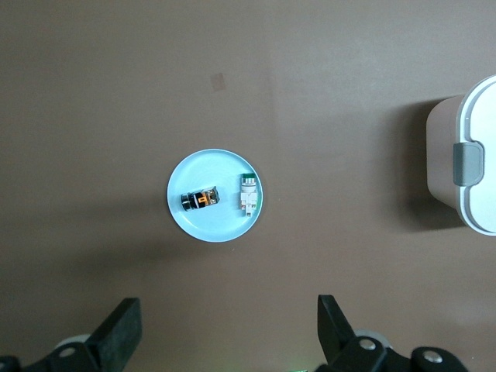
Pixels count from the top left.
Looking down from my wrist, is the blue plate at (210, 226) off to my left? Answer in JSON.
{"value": true}
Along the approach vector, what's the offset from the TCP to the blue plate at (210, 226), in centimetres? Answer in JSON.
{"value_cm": 44}
